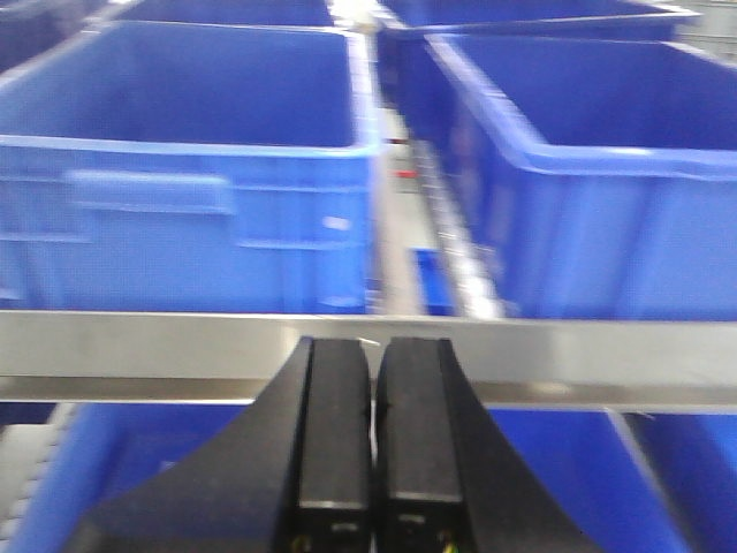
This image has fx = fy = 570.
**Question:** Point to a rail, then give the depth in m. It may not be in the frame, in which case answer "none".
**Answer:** (x=138, y=350), 0.481 metres

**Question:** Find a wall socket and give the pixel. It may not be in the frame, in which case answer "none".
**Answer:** none

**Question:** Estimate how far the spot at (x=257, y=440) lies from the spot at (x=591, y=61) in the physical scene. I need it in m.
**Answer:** About 0.826 metres.

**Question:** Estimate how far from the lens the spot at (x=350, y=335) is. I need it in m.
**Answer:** About 0.478 metres.

